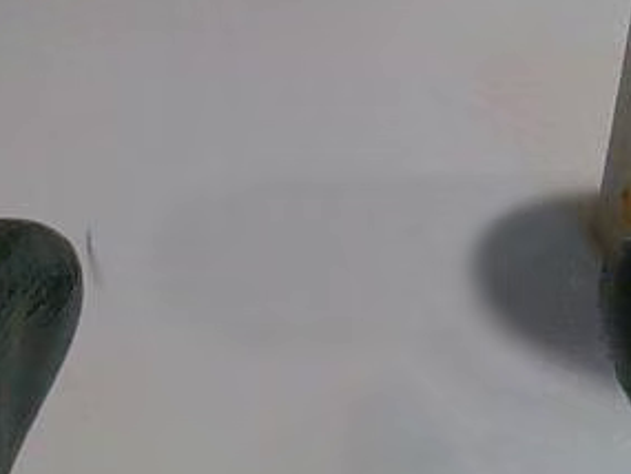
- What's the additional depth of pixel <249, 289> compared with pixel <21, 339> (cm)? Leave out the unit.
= 16
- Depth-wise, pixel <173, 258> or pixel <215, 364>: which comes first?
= pixel <215, 364>
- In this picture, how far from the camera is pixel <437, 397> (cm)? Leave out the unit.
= 21
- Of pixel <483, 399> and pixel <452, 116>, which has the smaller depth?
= pixel <483, 399>
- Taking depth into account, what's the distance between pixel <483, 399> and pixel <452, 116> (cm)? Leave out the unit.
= 13
